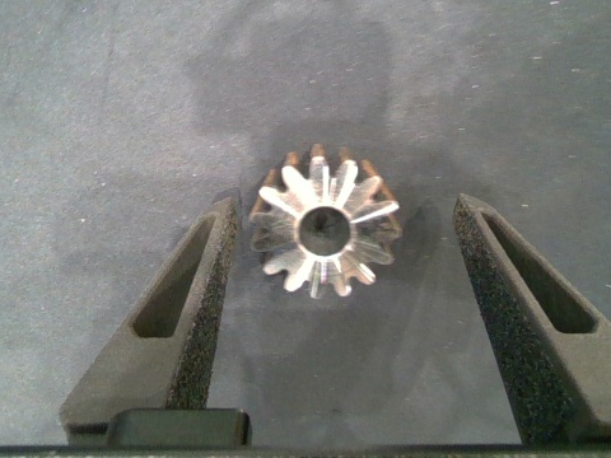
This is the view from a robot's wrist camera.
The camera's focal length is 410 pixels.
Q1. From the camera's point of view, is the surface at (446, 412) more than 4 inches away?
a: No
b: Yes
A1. b

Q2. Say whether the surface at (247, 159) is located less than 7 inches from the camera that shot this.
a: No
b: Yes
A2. b

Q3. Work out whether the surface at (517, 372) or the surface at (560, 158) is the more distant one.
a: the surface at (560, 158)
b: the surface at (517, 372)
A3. a

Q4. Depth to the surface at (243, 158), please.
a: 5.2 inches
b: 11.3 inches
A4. a

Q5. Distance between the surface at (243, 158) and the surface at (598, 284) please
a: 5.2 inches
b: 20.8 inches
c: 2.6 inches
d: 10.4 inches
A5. a

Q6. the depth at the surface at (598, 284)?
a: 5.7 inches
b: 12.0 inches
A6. a

